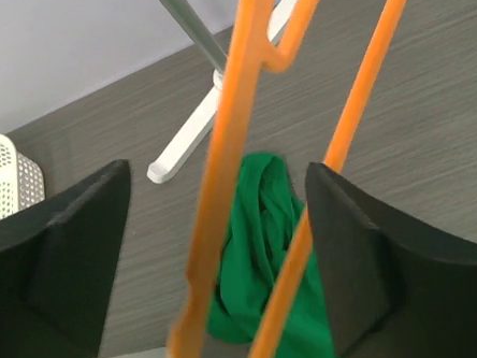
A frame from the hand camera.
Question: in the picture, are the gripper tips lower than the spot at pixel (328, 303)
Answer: No.

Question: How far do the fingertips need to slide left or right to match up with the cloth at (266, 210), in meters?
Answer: That's 0.055m to the right.

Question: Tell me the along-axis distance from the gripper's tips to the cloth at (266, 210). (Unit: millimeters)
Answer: I'd say 170mm.

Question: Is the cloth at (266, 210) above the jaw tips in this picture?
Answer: No.

